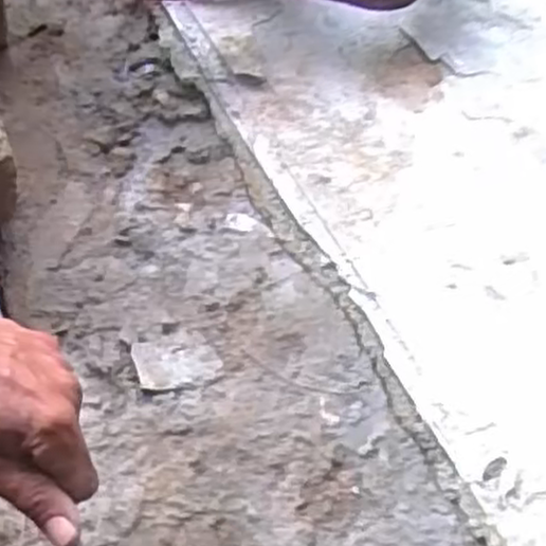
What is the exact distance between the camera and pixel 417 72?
0.788 m

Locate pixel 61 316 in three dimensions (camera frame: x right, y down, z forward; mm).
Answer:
(-168, 35, 634)

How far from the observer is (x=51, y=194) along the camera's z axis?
0.680 meters

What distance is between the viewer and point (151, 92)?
750mm

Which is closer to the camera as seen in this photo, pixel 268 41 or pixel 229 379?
pixel 229 379

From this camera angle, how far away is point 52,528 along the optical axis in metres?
0.437

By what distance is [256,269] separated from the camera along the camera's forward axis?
662 millimetres

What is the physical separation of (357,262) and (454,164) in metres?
0.150

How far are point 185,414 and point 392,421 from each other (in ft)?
0.488

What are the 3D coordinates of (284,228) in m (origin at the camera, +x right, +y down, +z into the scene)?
(0.008, -0.038, 0.679)

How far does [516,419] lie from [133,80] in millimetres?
442

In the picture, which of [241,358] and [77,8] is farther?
[77,8]

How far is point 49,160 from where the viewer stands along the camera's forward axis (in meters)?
0.695

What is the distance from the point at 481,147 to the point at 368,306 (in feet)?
0.688

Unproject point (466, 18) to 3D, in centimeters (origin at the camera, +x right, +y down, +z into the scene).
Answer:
(19.5, -26.0, 84.0)

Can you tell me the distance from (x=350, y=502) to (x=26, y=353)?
0.841 ft

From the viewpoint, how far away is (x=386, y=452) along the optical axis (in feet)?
1.966

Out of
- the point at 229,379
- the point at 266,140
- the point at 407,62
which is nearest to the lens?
the point at 229,379

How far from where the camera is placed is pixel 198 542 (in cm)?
56.5

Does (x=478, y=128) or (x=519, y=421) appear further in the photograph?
(x=478, y=128)

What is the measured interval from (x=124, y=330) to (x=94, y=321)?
2.7cm

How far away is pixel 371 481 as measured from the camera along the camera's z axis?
0.590m

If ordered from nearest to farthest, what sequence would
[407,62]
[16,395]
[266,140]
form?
1. [16,395]
2. [266,140]
3. [407,62]
